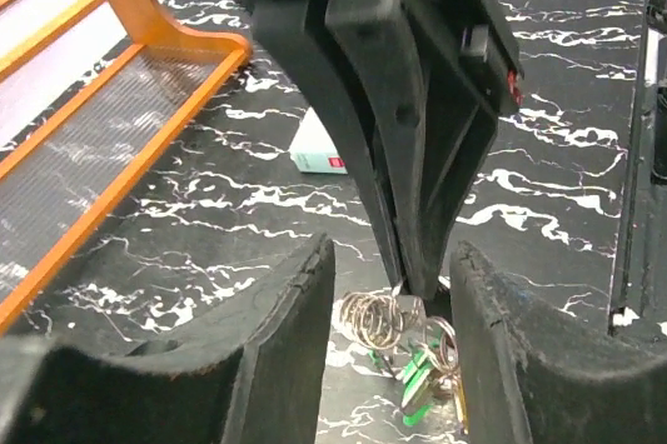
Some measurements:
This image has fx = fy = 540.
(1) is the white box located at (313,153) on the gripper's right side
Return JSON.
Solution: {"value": false}
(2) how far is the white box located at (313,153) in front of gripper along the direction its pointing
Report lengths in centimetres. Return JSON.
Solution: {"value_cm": 26.0}
